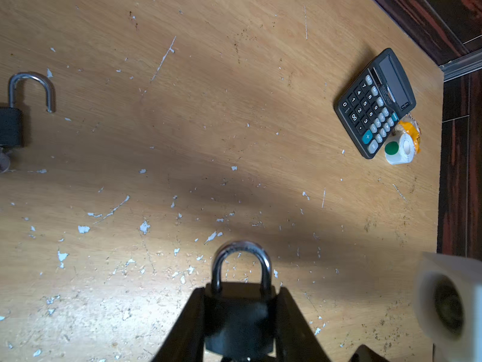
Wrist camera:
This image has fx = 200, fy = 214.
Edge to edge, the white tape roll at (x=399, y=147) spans 0.06 metres.
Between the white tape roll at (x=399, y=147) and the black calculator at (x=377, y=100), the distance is 0.10 metres.
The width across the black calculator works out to 0.15 metres.
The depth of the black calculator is 0.36 metres.
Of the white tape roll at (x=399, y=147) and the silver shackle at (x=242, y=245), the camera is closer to the silver shackle.
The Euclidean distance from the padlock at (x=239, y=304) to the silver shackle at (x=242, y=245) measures 0.02 metres.
